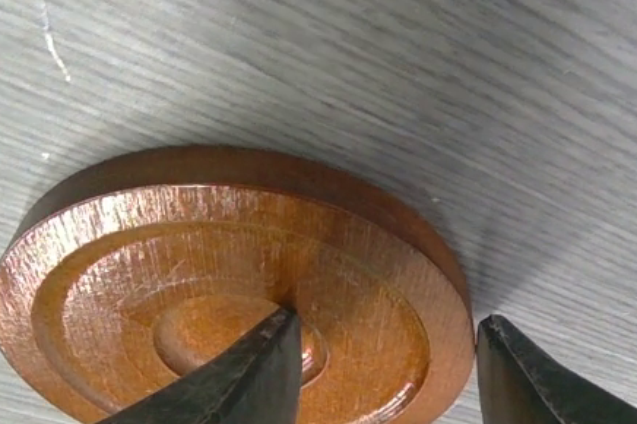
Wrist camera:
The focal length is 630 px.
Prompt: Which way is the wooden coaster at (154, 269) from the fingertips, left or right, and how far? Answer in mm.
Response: 48 millimeters to the left

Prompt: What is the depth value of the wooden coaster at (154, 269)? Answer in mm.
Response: 130 millimeters

